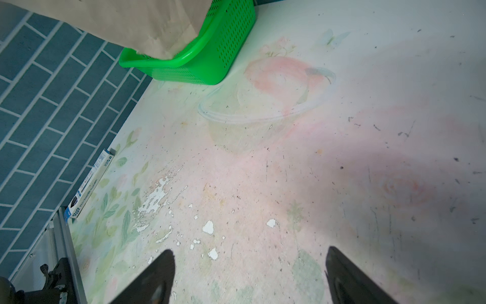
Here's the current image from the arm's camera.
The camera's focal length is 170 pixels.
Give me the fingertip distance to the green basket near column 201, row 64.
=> 325 mm
